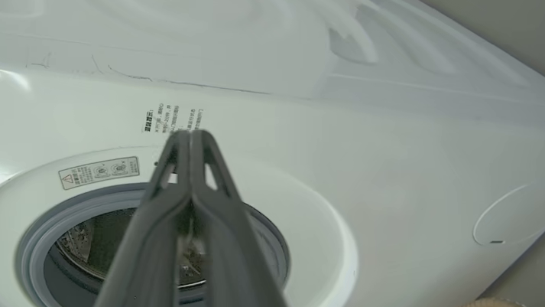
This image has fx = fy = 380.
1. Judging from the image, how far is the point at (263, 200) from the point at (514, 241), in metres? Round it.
about 0.32 metres
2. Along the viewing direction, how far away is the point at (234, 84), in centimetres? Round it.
about 32 centimetres
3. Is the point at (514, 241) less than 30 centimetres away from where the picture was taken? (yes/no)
no
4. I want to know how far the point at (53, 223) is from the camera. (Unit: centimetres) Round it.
about 38 centimetres
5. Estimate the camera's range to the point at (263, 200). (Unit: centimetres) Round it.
about 43 centimetres
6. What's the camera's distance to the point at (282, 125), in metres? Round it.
about 0.34 metres
